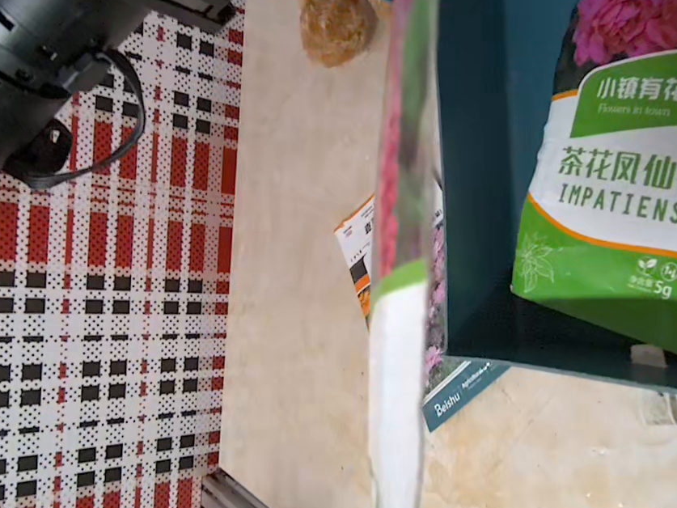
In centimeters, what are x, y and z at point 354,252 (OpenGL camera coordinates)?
(1.9, 0.0, -54.6)

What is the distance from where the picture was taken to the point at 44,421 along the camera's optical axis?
29.19 inches

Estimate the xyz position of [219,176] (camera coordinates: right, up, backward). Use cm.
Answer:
(-18.0, 10.9, -87.0)

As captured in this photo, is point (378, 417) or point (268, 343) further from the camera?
point (268, 343)

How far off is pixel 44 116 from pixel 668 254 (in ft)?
0.882

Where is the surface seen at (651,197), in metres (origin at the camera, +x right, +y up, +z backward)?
(0.133, 0.022, -0.222)

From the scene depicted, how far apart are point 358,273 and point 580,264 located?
30.9 cm

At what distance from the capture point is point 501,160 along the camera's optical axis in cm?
30.5

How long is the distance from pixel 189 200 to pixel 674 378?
0.745m

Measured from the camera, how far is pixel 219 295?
0.868 meters

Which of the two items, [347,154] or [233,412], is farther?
[233,412]

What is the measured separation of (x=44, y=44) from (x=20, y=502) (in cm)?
70.0

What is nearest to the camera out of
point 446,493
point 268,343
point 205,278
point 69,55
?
point 69,55

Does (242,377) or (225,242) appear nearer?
(242,377)

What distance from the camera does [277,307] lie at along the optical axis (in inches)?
26.65

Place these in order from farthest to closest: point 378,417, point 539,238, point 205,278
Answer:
point 205,278
point 539,238
point 378,417

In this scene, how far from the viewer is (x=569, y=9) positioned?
27.8 cm

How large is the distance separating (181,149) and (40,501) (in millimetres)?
491

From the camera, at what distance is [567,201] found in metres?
0.252

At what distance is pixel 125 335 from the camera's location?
0.795 meters

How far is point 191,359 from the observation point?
0.844 meters

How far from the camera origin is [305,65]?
0.654m
